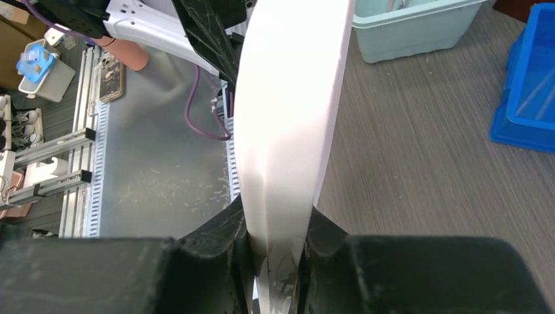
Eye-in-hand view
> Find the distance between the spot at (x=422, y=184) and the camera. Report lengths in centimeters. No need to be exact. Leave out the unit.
47
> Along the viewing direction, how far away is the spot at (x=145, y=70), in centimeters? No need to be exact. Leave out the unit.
76
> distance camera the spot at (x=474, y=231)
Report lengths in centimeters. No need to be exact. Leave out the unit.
43
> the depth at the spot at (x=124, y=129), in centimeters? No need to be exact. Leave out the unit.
72
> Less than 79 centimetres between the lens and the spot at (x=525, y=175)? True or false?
True.
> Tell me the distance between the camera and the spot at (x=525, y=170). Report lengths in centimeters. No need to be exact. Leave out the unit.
43
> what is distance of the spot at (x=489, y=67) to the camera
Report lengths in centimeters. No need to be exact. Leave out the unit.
49
